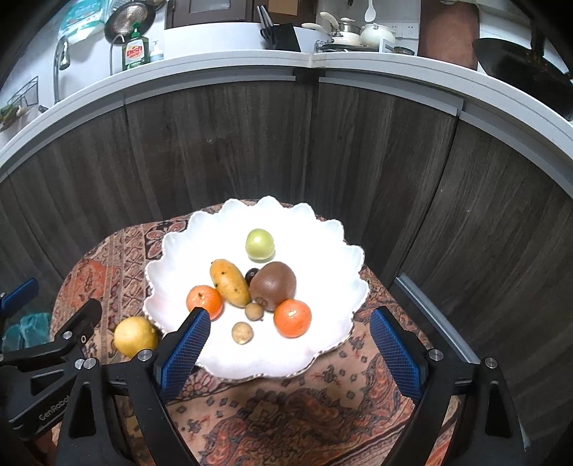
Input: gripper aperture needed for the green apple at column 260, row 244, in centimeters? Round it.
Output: 4 cm.
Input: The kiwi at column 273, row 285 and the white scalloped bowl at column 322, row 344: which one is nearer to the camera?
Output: The white scalloped bowl.
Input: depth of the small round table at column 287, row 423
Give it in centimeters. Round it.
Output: 18 cm.
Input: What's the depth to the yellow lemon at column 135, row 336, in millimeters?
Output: 198 mm.
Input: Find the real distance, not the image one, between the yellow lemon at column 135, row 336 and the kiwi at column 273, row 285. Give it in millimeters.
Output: 183 mm.
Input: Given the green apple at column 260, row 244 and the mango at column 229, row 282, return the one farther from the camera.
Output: The green apple.
